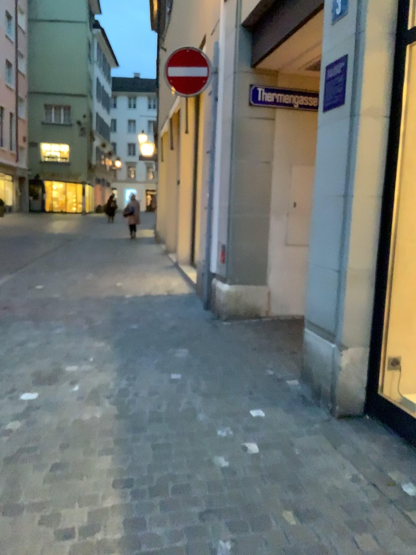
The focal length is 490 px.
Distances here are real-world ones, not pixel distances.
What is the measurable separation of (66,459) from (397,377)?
1.94m

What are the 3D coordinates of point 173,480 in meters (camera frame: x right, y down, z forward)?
(-0.16, 0.93, 2.28)

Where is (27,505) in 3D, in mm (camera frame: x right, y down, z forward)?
(-759, 957, 2082)

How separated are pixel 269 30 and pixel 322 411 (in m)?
3.20

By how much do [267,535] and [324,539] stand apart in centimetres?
22

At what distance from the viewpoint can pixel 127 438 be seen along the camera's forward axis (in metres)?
2.66

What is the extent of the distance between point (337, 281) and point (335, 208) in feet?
1.48

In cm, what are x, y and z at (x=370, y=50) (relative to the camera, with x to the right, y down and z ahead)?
(89, -124, 266)

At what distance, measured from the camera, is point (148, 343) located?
174 inches

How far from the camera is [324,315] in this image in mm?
3120

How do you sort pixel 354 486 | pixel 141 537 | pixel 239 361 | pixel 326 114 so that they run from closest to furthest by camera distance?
pixel 141 537, pixel 354 486, pixel 326 114, pixel 239 361

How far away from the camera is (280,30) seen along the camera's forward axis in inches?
160

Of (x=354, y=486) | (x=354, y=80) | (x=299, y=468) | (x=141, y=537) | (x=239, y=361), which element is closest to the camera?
(x=141, y=537)

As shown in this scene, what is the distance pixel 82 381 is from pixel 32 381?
0.35 m

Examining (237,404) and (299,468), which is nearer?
(299,468)

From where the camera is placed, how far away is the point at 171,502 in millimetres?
2107

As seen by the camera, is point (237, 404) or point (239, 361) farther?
point (239, 361)

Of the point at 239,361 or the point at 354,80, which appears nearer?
the point at 354,80

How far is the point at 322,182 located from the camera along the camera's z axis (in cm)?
305

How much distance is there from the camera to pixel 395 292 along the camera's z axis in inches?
113

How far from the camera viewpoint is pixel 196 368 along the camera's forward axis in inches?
150

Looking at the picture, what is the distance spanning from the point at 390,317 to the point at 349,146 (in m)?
1.04

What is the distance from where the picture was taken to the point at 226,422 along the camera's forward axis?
2.87 meters
